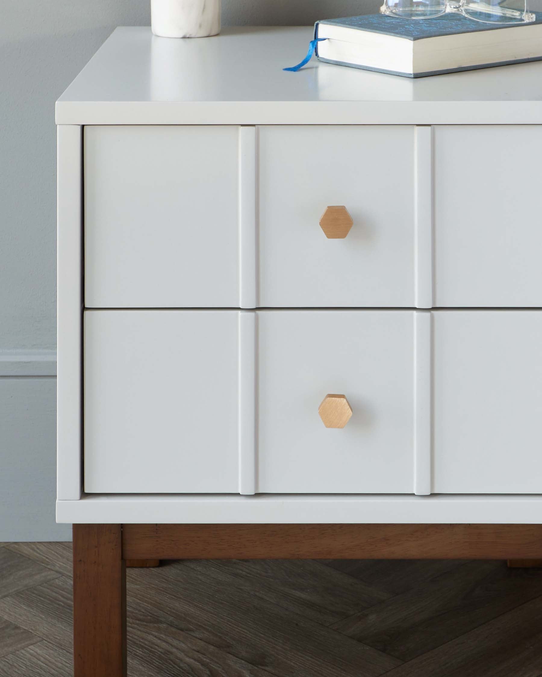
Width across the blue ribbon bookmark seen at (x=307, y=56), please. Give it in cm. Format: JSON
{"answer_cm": 0.5}
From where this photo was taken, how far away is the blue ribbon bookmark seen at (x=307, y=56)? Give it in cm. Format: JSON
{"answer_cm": 117.3}
